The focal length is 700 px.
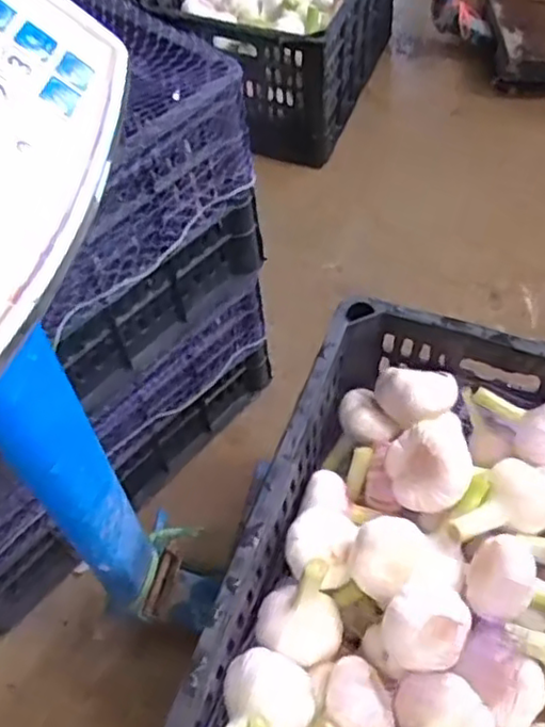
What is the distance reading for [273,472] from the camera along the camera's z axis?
53.0 cm

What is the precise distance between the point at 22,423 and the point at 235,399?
0.535 m

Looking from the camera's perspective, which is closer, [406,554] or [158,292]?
[406,554]

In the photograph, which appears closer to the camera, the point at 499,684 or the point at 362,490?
the point at 499,684

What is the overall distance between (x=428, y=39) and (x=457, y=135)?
0.360m

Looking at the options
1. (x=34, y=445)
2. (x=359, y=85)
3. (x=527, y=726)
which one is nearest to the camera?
(x=34, y=445)

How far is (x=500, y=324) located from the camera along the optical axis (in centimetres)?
109.7

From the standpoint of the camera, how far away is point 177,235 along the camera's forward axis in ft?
2.017

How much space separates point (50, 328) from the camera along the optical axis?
0.559 meters

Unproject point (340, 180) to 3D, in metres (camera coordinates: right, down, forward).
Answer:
(0.120, -0.321, 1.227)

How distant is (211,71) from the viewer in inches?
22.41

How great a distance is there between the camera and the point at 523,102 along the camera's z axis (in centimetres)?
134.5

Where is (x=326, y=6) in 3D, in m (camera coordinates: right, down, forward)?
(0.094, -0.608, 1.196)

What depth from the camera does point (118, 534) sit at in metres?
0.588

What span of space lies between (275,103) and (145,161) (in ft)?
2.327

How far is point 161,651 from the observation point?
2.475 ft

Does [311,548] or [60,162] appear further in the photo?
[311,548]

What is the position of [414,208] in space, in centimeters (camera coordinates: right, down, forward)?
(23.7, -25.9, 115.7)

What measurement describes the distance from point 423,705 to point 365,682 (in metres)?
0.044

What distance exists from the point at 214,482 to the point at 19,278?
702 mm

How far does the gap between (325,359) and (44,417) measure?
243 millimetres

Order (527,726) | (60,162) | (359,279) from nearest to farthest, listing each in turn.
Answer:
(60,162) → (527,726) → (359,279)

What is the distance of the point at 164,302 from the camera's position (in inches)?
27.59
